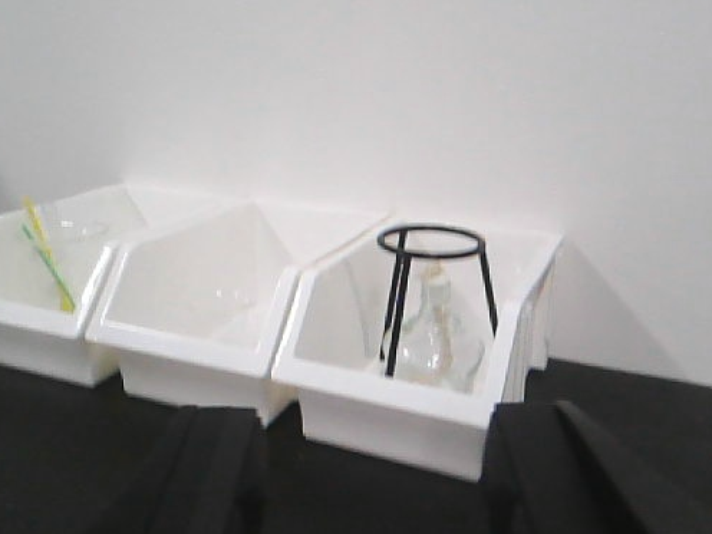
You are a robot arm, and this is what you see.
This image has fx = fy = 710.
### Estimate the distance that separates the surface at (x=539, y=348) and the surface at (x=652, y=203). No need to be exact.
15 centimeters.

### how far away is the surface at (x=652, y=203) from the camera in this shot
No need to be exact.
57 centimeters.

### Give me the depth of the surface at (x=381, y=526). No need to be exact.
41 centimeters.

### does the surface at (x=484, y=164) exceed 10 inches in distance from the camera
Yes.

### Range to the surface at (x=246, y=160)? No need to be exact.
71 centimeters.

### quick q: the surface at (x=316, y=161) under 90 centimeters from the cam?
Yes.

